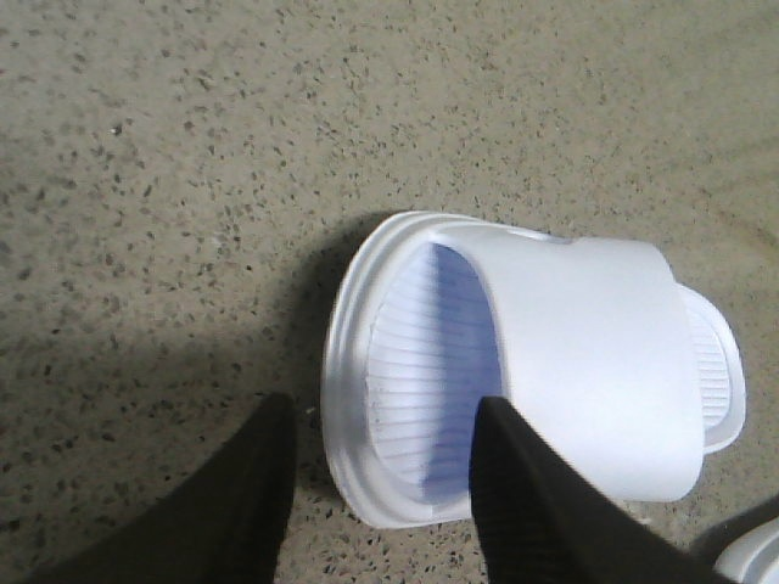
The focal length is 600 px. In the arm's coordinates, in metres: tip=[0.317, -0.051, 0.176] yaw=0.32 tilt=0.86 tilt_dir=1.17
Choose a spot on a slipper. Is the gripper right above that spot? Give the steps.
Slipper: pixel (458, 310)
Going straight down, the gripper lands at: (245, 429)
Offset right in the picture ≈ 0.053 m
Offset up in the picture ≈ 0.036 m
Picture right, in the arm's axes = (cos(yaw), sin(yaw)) = (cos(0.32), sin(0.32)) = (0.949, 0.315)
Picture up, in the arm's axes = (-sin(yaw), cos(yaw)) = (-0.315, 0.949)
Move = offset right × picture right + offset up × picture up = 0.053 × (0.949, 0.315) + 0.036 × (-0.315, 0.949) = (0.039, 0.051) m
New position = tip + move = (0.317, -0.051) + (0.039, 0.051) = (0.356, 0.000) m
Distance to move = √(0.039² + 0.051²) = 0.064 m
Lined up (within 0.02 m)? 0.064 ≥ 0.02, so no
